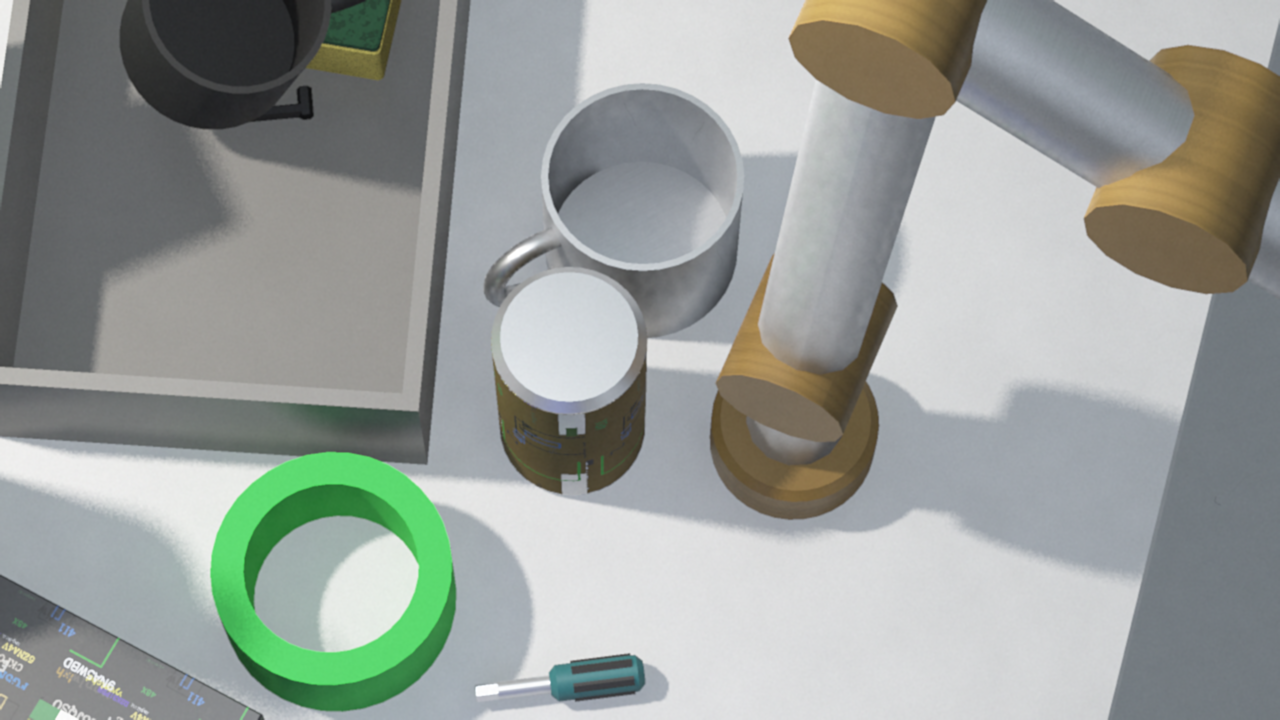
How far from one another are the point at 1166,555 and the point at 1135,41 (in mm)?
725

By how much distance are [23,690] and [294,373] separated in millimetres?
202

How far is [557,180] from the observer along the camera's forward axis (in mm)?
1549

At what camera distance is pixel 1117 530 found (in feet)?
5.05

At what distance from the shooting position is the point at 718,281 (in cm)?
154.6

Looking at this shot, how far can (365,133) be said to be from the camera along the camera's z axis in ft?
5.25

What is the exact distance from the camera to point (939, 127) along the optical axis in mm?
1605

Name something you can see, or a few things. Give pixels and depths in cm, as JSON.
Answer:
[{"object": "screwdriver", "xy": [575, 680], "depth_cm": 149.6}]

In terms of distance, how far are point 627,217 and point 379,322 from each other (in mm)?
125

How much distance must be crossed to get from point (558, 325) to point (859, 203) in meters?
0.25

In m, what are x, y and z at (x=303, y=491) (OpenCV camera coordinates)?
(-0.147, 0.058, 1.496)

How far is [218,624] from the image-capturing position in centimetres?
152.1

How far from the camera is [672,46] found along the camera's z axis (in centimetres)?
161.8

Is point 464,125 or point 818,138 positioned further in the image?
point 464,125

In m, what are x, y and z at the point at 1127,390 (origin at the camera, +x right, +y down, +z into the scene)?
(0.223, 0.014, 1.561)

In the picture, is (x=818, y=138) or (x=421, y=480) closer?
(x=818, y=138)

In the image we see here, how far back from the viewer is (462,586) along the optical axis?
152.8cm
